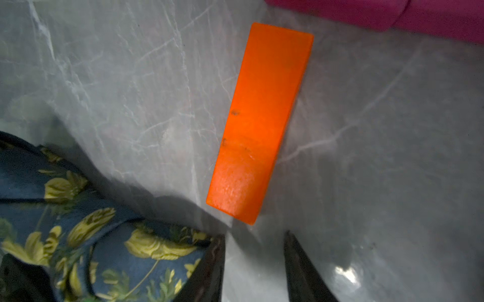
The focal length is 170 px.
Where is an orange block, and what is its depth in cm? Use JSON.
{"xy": [278, 48], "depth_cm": 7.5}
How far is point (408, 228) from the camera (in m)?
0.080
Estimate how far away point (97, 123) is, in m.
0.126
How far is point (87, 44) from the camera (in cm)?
12.2
